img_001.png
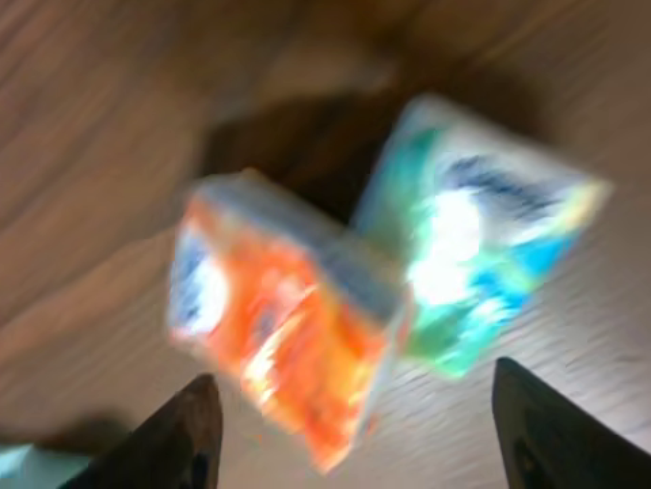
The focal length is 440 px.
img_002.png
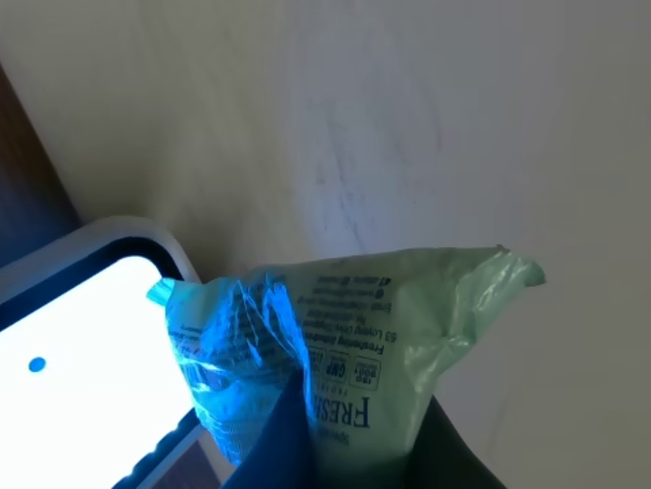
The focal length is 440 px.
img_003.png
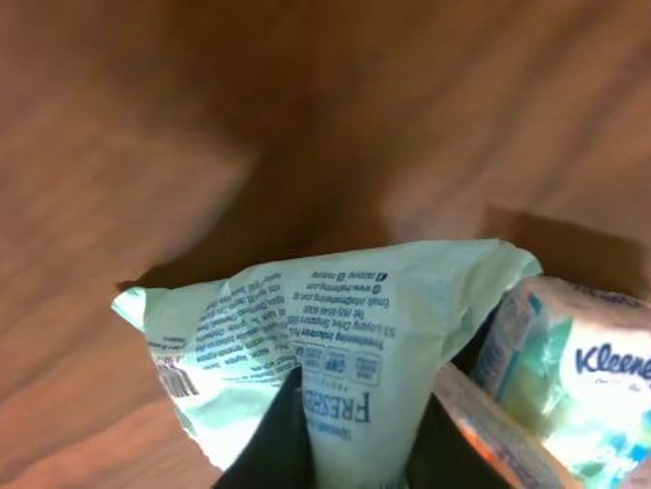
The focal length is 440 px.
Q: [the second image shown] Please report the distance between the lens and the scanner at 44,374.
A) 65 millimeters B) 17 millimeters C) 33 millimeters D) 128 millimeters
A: D
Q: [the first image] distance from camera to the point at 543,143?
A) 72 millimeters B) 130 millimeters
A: B
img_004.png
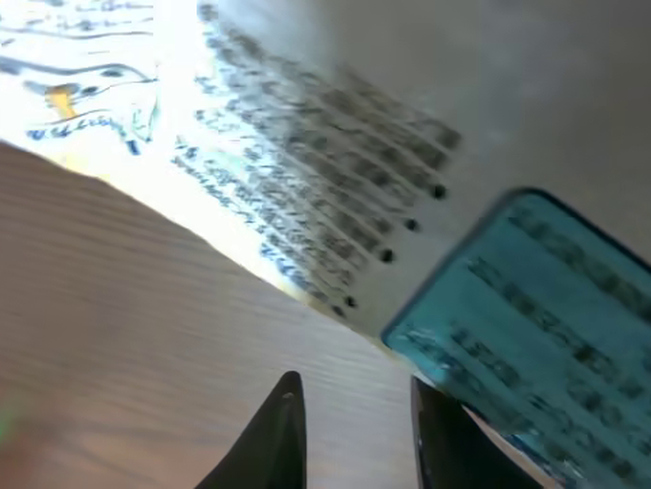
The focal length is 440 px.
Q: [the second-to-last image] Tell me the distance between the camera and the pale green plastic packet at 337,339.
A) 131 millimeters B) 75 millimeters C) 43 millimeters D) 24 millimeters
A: B
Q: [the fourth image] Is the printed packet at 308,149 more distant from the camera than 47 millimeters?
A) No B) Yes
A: B
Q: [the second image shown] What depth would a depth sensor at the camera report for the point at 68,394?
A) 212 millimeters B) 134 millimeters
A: B
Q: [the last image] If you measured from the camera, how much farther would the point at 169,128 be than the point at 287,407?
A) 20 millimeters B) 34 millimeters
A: A
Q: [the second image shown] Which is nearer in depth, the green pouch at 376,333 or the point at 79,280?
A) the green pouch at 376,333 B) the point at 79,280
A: A
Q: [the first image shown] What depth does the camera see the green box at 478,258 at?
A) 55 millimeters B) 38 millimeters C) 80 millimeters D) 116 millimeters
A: D
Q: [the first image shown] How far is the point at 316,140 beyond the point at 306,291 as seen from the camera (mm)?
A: 25 millimeters.
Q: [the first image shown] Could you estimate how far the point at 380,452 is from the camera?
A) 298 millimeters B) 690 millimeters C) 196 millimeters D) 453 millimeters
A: C
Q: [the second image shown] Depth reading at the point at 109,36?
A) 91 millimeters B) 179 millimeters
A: B
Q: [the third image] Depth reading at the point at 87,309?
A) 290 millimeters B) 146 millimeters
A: B
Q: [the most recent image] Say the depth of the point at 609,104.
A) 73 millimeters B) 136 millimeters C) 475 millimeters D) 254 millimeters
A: A
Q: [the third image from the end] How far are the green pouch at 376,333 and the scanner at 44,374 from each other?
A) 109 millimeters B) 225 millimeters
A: A
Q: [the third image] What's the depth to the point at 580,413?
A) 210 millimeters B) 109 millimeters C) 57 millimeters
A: B
